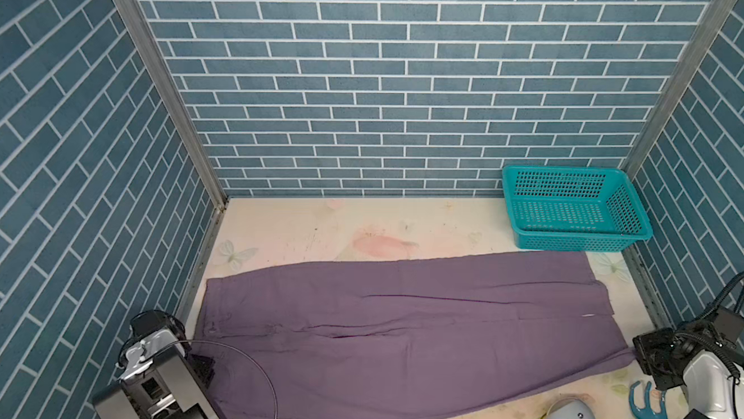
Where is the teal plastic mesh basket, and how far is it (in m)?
(547, 208), 1.217 m
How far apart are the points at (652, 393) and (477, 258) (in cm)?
47.9
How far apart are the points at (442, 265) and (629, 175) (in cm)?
59.3
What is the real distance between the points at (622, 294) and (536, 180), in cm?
38.1
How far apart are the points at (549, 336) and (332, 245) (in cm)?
59.7
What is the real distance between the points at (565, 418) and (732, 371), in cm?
31.1
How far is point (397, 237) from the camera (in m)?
1.151
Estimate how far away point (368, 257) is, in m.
1.101
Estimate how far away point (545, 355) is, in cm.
92.2
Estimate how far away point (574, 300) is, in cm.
101.1
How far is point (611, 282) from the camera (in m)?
1.055
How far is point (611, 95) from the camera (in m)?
1.014
